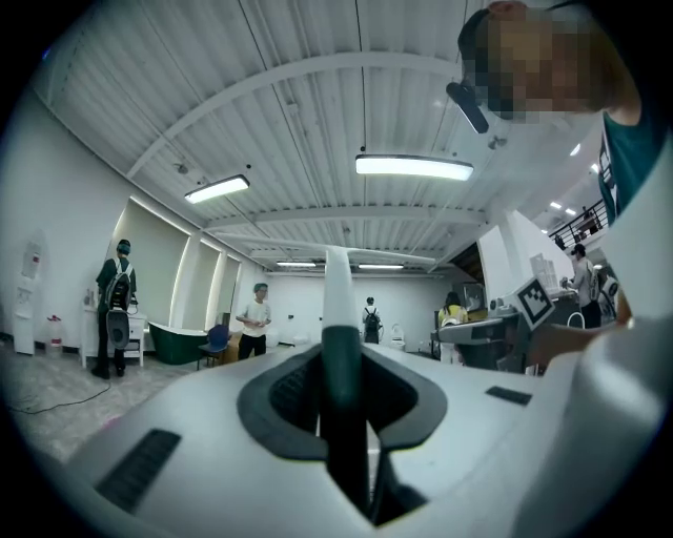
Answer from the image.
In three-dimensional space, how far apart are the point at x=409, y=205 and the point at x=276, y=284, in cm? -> 486 cm
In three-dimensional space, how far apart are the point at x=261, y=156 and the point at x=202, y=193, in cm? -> 96 cm
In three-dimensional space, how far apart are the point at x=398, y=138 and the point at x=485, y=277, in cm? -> 283 cm
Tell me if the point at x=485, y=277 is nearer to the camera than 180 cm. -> No
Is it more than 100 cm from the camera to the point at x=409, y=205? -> Yes
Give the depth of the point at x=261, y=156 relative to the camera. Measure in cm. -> 152 cm
